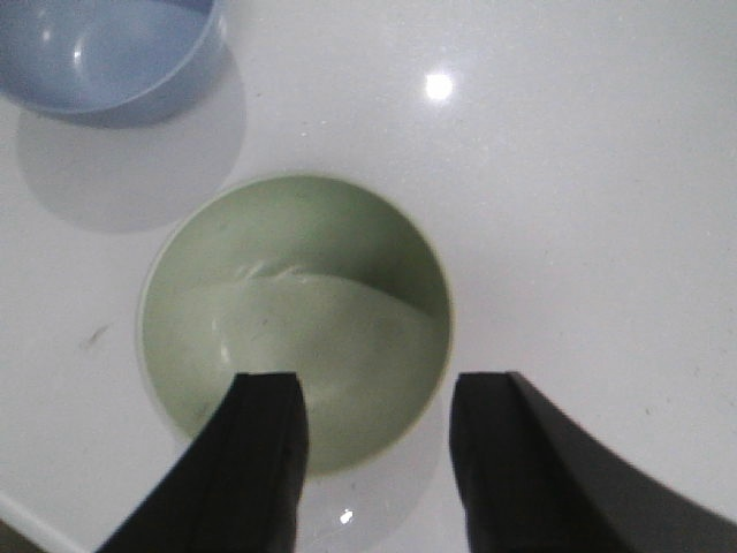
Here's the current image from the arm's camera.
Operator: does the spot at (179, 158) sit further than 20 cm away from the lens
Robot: yep
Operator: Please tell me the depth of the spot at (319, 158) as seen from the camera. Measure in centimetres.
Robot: about 31.5 cm
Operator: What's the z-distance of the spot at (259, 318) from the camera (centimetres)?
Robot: about 28.8 cm
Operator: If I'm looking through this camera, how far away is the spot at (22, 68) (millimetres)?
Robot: about 308 mm
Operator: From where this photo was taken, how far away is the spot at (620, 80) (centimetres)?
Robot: about 31.3 cm
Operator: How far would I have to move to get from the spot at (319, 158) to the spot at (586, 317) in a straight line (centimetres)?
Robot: about 16.3 cm
